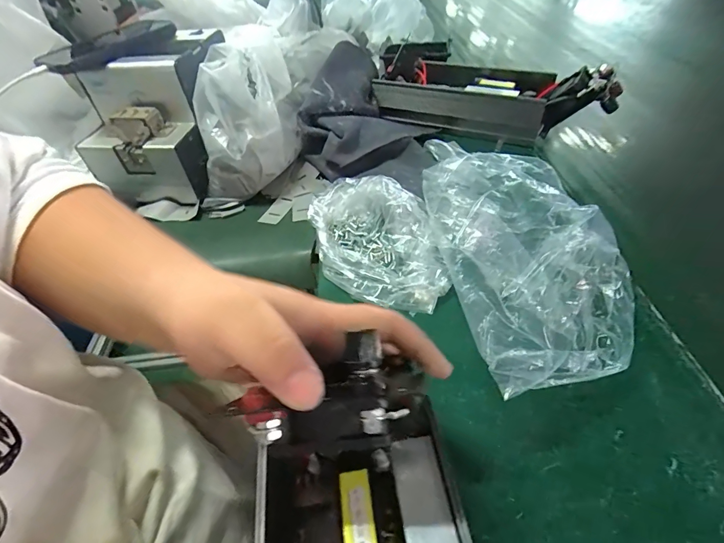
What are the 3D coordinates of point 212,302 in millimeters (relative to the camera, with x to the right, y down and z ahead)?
(-68, 14, 177)

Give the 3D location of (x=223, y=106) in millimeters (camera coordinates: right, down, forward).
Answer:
(-150, -179, 420)

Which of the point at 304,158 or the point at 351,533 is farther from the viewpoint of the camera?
the point at 304,158

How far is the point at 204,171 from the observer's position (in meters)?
0.469

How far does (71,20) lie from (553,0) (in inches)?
52.34

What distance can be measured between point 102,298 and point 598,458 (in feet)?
1.081

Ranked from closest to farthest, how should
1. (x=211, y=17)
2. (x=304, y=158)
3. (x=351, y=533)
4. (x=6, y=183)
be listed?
1. (x=351, y=533)
2. (x=6, y=183)
3. (x=304, y=158)
4. (x=211, y=17)

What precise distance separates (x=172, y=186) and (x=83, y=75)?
151mm

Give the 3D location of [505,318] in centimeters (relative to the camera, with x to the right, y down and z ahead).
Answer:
(9.8, 3.2, 26.6)

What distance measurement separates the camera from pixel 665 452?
0.826 feet

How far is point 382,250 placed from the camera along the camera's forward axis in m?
0.401

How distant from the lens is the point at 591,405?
0.899 ft

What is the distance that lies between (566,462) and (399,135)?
408 millimetres

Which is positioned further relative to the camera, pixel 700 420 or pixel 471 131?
pixel 471 131

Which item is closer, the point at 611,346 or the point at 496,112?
the point at 611,346

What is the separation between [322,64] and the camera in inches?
21.64

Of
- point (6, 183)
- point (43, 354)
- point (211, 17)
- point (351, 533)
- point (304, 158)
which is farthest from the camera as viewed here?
point (211, 17)

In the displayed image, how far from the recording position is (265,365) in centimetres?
15.4

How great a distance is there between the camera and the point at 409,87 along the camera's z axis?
56.3 cm

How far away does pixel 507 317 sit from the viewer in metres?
0.267

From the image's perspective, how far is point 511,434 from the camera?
26.7 centimetres

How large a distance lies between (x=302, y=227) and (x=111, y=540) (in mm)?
300

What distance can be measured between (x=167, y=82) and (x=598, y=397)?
51.1cm
